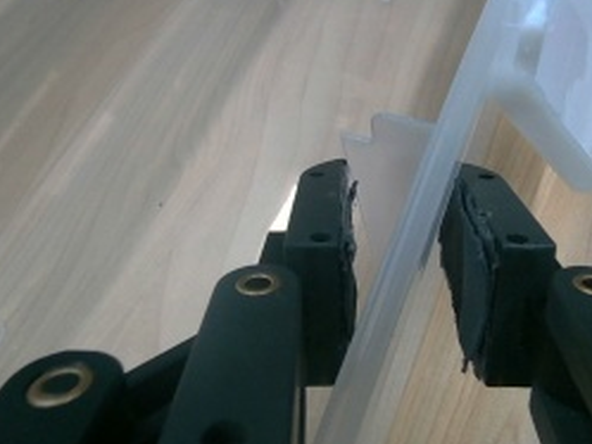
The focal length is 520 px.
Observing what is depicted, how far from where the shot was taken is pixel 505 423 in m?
0.150

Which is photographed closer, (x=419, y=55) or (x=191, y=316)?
(x=191, y=316)

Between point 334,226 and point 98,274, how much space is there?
144 mm

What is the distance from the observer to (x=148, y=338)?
19.0 centimetres

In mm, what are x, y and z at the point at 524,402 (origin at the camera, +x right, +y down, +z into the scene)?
(70, 56, 151)

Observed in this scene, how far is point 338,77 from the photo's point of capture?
22.9 centimetres

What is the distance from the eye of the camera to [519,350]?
8.0cm

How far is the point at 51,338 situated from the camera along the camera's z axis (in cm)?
19.8

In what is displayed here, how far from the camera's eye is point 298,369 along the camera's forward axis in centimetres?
6.5

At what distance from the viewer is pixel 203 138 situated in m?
0.228

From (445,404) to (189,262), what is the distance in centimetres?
10.5

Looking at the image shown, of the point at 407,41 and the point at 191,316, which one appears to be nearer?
the point at 191,316

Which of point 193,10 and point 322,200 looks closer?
point 322,200

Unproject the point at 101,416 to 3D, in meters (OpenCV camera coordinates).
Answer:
(-0.021, 0.021, 0.060)

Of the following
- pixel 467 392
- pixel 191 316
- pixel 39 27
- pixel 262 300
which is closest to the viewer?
pixel 262 300

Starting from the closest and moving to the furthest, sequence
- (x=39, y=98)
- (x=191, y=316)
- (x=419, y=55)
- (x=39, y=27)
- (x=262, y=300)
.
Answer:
1. (x=262, y=300)
2. (x=191, y=316)
3. (x=419, y=55)
4. (x=39, y=98)
5. (x=39, y=27)

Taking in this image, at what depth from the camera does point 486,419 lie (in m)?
0.152

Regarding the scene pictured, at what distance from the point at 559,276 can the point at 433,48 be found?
17.7 cm

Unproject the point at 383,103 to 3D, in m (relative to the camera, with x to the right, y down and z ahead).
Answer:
(0.038, -0.051, 0.217)

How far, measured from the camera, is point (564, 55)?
0.433 ft

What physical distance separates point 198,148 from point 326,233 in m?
0.150

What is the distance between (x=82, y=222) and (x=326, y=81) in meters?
0.118

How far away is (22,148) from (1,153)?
10 mm
